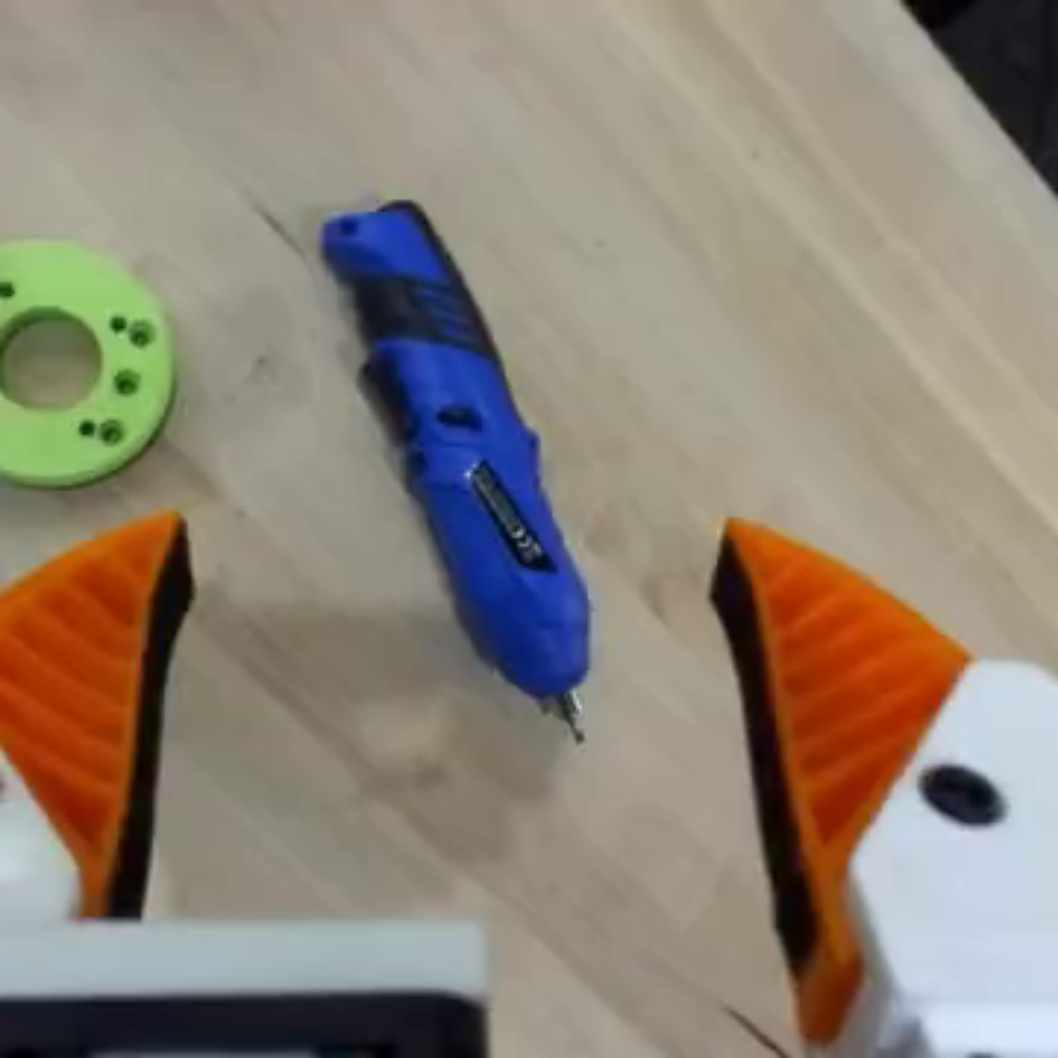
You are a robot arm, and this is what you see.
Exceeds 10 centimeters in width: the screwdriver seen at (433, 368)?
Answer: no
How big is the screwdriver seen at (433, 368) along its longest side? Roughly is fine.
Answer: 23 centimeters
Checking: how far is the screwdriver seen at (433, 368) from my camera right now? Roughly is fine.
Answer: 37 centimeters
